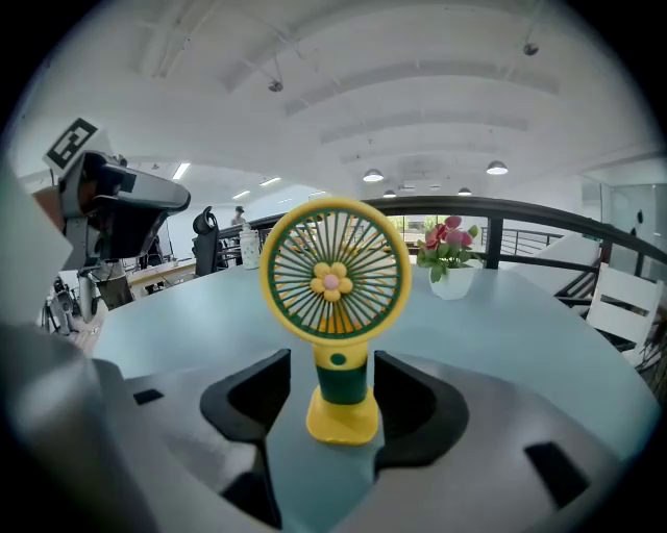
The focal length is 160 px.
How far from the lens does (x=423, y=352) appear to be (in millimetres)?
158

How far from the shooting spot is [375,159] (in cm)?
435.1

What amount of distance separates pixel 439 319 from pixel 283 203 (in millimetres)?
5884

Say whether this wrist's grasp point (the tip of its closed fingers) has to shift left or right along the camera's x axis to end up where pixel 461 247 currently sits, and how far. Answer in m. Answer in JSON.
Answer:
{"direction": "right", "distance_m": 0.216}

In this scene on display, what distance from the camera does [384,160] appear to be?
14.351ft

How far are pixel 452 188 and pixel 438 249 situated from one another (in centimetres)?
644.7

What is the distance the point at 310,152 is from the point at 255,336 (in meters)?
4.400

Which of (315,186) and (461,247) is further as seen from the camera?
(315,186)

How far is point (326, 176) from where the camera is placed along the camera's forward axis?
411.7 cm

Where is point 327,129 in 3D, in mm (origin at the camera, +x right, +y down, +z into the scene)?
(-150, -3536, 3116)

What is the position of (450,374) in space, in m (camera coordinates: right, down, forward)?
(0.115, 0.101, 0.116)

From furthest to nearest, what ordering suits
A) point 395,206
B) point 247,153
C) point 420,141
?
1. point 420,141
2. point 247,153
3. point 395,206

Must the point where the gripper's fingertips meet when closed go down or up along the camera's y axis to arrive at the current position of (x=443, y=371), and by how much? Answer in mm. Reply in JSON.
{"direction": "down", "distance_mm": 48}

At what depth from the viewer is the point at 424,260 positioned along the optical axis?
258 mm

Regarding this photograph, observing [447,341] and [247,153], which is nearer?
[447,341]

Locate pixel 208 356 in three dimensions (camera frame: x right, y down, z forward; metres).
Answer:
(-0.167, 0.114, 0.162)

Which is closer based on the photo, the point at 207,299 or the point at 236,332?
the point at 236,332

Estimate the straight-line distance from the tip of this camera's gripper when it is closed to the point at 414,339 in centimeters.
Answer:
13.8

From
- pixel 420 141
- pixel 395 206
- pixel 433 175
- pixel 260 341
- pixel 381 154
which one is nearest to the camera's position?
pixel 260 341

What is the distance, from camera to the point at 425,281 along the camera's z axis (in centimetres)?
37.1

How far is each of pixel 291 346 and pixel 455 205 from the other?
710 mm

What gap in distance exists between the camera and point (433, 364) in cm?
13.5

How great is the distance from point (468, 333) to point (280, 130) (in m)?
3.951

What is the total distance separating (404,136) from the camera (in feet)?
10.329

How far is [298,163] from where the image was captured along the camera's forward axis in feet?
10.249

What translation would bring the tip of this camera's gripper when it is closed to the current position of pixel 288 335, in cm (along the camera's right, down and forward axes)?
(-5.9, 4.0, 10.6)

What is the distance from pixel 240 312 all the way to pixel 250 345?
117 millimetres
